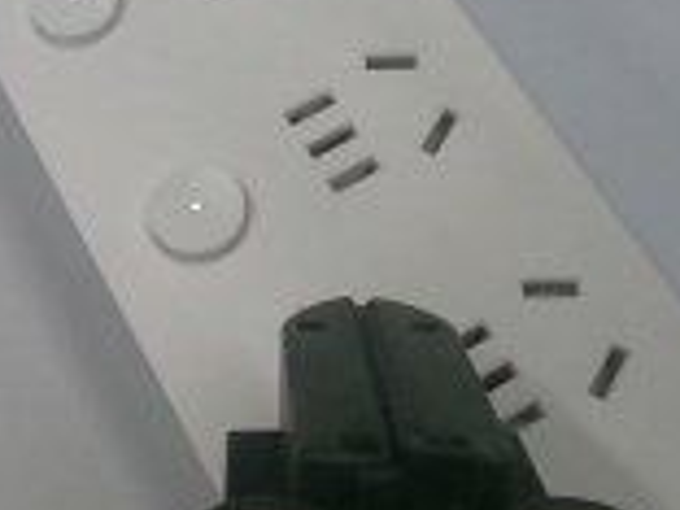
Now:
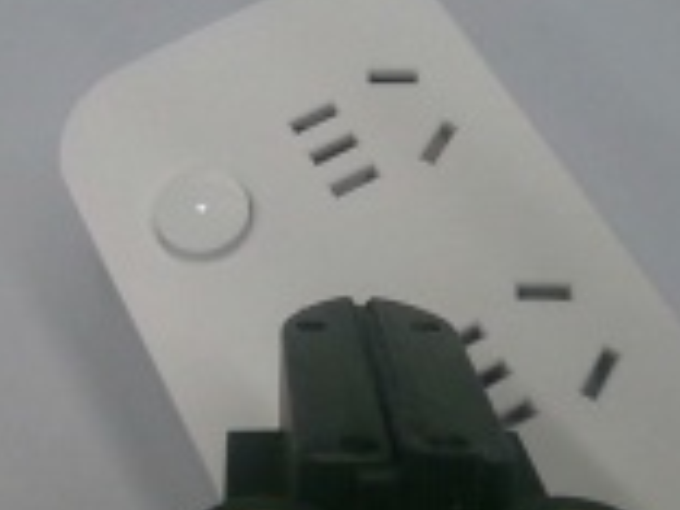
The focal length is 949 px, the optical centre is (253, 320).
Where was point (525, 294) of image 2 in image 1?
[373, 64]
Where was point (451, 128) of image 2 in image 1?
out of view
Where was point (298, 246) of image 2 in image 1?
[164, 30]
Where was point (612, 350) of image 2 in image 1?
[452, 112]
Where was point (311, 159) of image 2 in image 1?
out of view
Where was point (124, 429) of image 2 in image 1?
[24, 231]
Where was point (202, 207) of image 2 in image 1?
out of view
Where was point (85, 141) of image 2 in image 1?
out of view
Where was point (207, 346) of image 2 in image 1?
[78, 124]
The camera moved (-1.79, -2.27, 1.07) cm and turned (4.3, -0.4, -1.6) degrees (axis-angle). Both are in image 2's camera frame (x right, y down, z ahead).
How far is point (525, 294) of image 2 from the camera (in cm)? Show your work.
Match in image 1: (373, 64)
Lens distortion: small
Corrected for the turn = (373, 64) rotated by (-4.3, 0.4, 1.6) degrees = (384, 142)
Parallax in y = 142 - 294 = -152 px
Pixels from centre = 142 - 320 = -178 px
Depth = (focal length * move down - pixels from centre * move ahead) / parallax = (949 * (-2.27) - (-178) * 1.07) / (-152) = (-2154.23 - (-190.46)) / (-152) = -1963.77 / (-152) = 12.9 cm
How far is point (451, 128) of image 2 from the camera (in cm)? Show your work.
Match in image 1: out of view, so can't triangulate
Depth: about 14.1 cm
